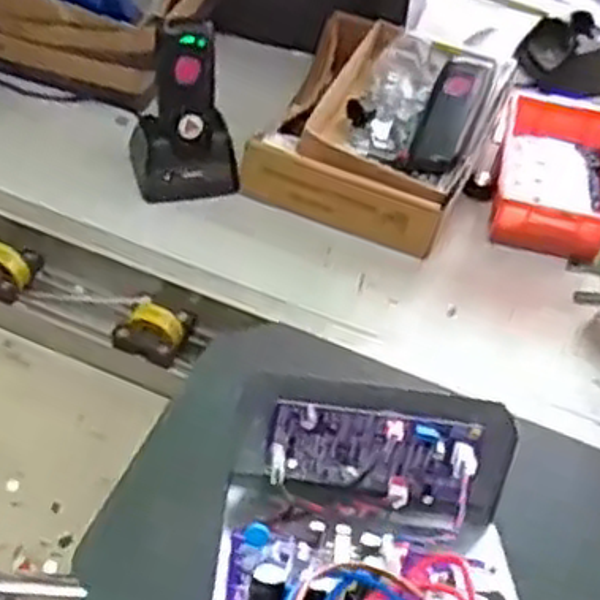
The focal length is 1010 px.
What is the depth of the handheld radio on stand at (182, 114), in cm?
83.5
